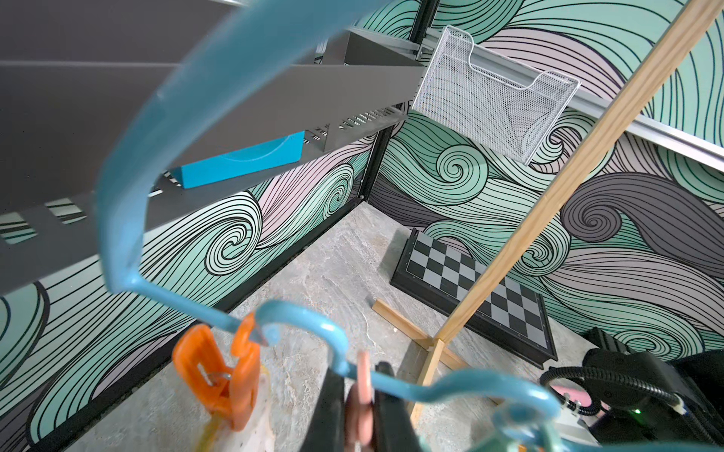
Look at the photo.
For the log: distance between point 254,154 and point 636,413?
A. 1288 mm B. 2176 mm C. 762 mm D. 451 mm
D. 451 mm
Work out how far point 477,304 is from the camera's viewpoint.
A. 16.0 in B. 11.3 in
A. 16.0 in
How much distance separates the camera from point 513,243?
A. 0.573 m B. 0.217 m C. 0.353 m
C. 0.353 m
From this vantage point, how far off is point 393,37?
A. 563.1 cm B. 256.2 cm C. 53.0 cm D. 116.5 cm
C. 53.0 cm
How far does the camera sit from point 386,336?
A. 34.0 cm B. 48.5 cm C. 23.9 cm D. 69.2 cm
B. 48.5 cm
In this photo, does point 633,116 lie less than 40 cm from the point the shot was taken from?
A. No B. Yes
B. Yes
